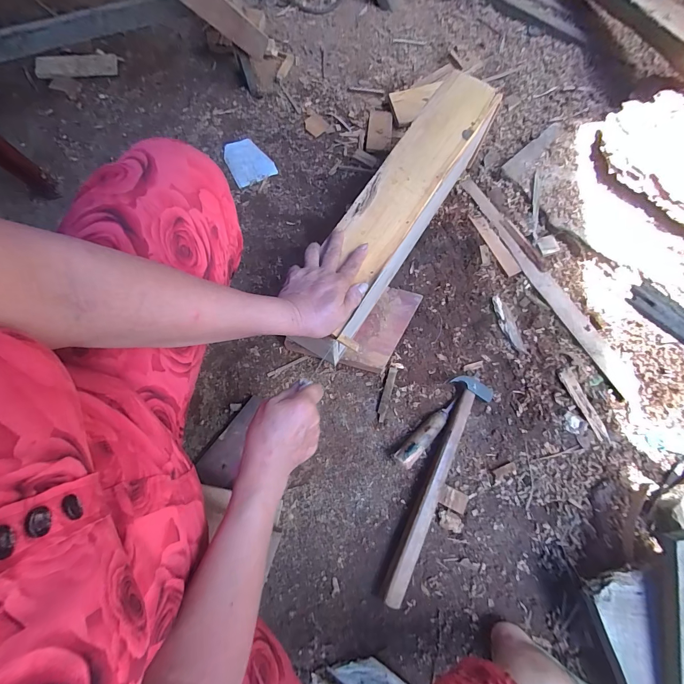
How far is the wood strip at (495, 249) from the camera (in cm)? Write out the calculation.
Edges: (474, 215), (516, 275)
Physical size ≈ 15.0 cm
Size in pixels = √((516 - 474)² + (275 - 215)²) = 73 px
Focal length ≈ 330 px
Depth = focal length × physical size / size in pixels = 330 × 15.0 / 73 = 67.8 cm
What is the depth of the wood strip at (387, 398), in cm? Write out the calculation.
Edges: (394, 366), (378, 423)
Physical size ≈ 10.7 cm
Size in pixels = √((394 - 378)² + (423 - 366)²) = 59 px
Depth = focal length × physical size / size in pixels = 330 × 10.7 / 59 = 59.8 cm
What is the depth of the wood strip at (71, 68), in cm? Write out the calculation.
Edges: (34, 68), (118, 64)
Physical size ≈ 19.7 cm
Size in pixels = √((118 - 34)² + (68 - 64)²) = 84 px
Depth = focal length × physical size / size in pixels = 330 × 19.7 / 84 = 77.4 cm
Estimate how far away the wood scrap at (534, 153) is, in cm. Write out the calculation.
Edges: (556, 123), (511, 181)
Physical size ≈ 15.7 cm
Size in pixels = √((556 - 511)² + (181 - 123)²) = 73 px
Depth = focal length × physical size / size in pixels = 330 × 15.7 / 73 = 71.0 cm
